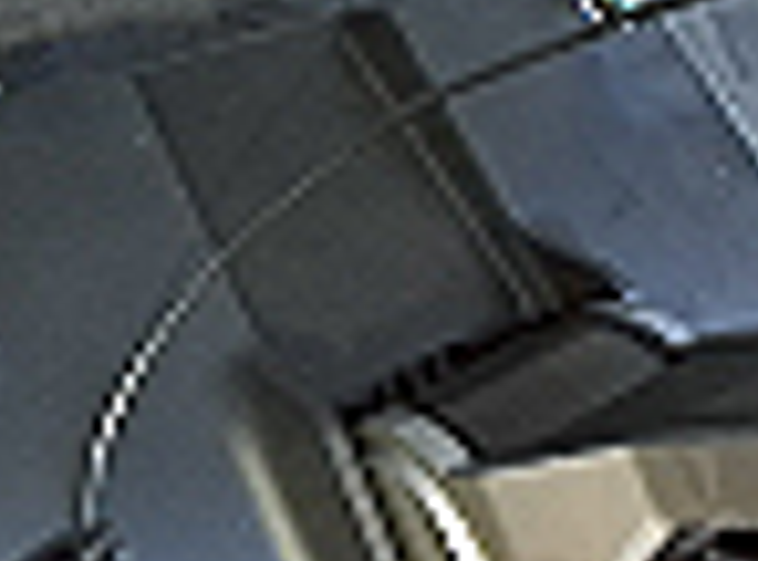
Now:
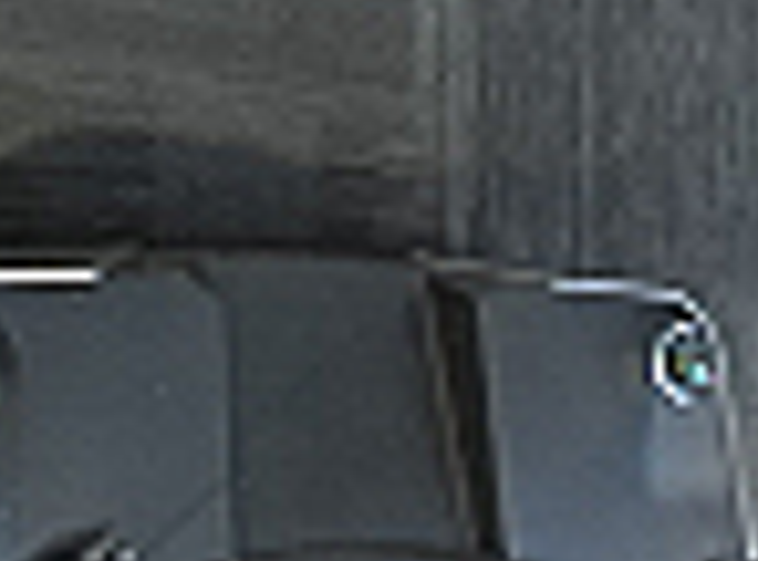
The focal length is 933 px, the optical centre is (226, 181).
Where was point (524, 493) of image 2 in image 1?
[510, 161]
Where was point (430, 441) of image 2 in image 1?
[402, 156]
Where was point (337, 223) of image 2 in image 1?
hidden
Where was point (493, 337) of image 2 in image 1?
[418, 34]
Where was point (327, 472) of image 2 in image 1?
[310, 215]
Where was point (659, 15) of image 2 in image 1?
out of view
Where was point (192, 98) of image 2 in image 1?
out of view
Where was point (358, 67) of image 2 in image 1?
out of view
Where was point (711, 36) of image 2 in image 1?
out of view
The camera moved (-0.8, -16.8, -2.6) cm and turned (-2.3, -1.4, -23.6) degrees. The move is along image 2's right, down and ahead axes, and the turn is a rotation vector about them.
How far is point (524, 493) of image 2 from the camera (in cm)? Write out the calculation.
Same point in image 1: (510, 161)
Lens distortion: small
Without the rotation = (510, 161) rotated by (2.3, 1.4, 23.6) degrees = (526, 245)
Disparity in y = 245 - 493 = -248 px
Pixels from centre = 245 - 181 = 64 px
Depth = (focal length × move down - pixels from centre × move ahead) / disparity = (933 × (-16.8) - 64 × (-2.6)) / (-248) = (-15674.4 - (-166.4)) / (-248) = -15508 / (-248) = 62.5 cm
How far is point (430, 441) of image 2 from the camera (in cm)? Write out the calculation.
Same point in image 1: (402, 156)
Lens distortion: small
Without the rotation = (402, 156) rotated by (2.3, 1.4, 23.6) degrees = (428, 197)
Disparity in y = 197 - 441 = -244 px
Pixels from centre = 197 - 181 = 16 px
Depth = (focal length × move down - pixels from centre × move ahead) / disparity = (933 × (-16.8) - 16 × (-2.6)) / (-244) = (-15674.4 - (-41.6)) / (-244) = -15632.8 / (-244) = 64.1 cm
